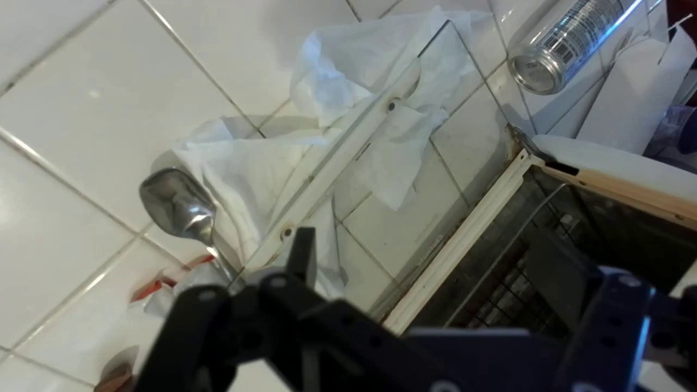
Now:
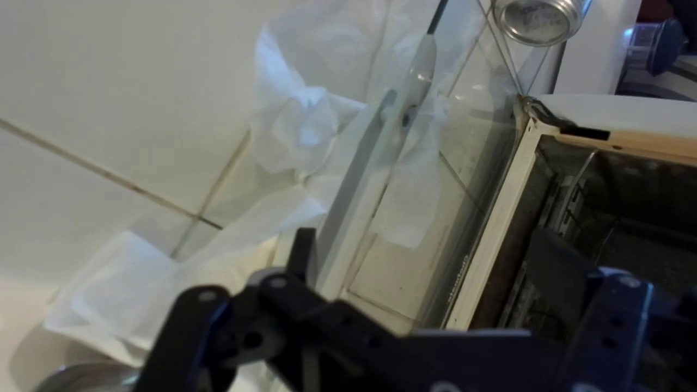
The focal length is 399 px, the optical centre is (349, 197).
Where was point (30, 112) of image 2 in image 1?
[196, 47]
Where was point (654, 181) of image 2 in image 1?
[619, 223]
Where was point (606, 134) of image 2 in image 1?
[576, 171]
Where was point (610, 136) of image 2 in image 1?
[578, 173]
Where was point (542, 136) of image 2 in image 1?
[532, 165]
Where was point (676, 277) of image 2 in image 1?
hidden
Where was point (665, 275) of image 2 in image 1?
hidden
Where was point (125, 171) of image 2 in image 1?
[227, 89]
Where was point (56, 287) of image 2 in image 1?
[180, 134]
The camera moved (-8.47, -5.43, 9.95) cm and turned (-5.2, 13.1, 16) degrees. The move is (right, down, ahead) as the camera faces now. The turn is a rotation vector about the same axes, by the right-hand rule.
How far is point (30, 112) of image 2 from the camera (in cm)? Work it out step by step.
In image 1: (196, 47)
Lens distortion: small
Corrected for the turn = (196, 47) rotated by (5.2, -13.1, -16) degrees = (21, 51)
Parallax in y = 51 − 112 = -61 px
Pixels from centre = 51 − 197 = -146 px
Depth = (focal length × move down − pixels from centre × move ahead) / parallax = (399 × (-5.43) − (-146) × 9.95) / (-61) = (-2166.57 − (-1452.7)) / (-61) = -713.87 / (-61) = 11.7 cm
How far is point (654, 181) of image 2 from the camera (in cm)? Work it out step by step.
In image 1: (619, 223)
Lens distortion: small
Corrected for the turn = (619, 223) rotated by (5.2, -13.1, -16) degrees = (497, 131)
Parallax in x = 497 − 654 = -157 px
Pixels from centre = 497 − 349 = 148 px
Depth = (focal length × move right − pixels from centre × move ahead) / parallax = (399 × (-8.47) − 148 × 9.95) / (-157) = (-3379.53 − 1472.6) / (-157) = -4852.13 / (-157) = 30.9 cm
